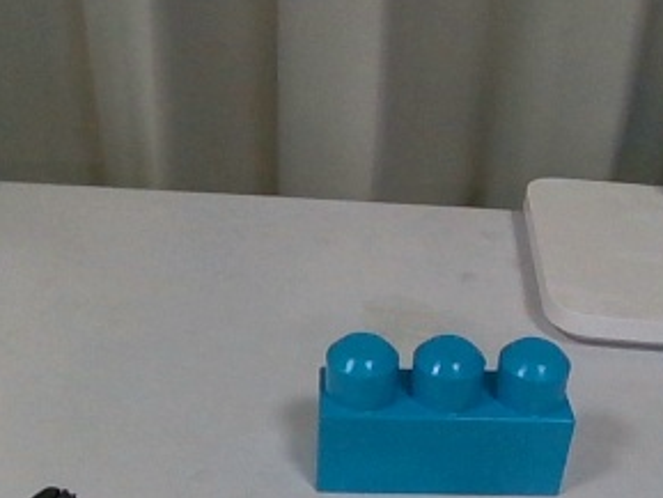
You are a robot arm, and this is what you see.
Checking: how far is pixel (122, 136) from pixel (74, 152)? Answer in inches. It comes to 2.4 inches.
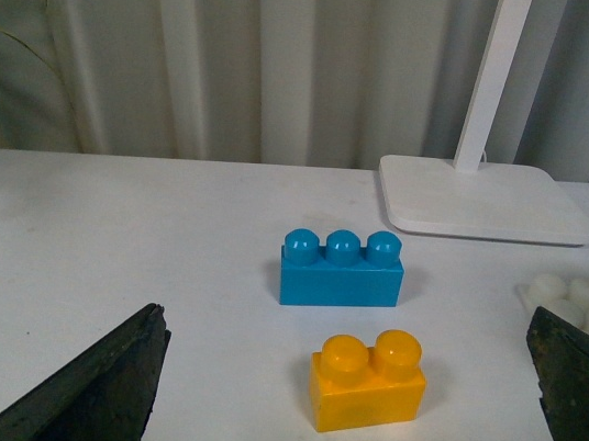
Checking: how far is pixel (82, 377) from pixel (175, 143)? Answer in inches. It comes to 24.2 inches.
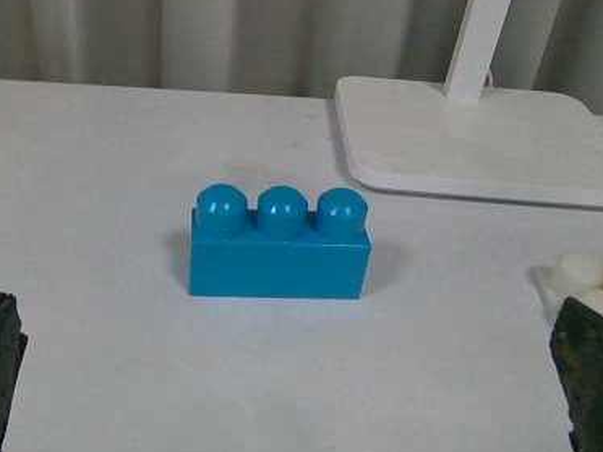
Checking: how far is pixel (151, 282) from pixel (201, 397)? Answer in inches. It comes to 3.4 inches.
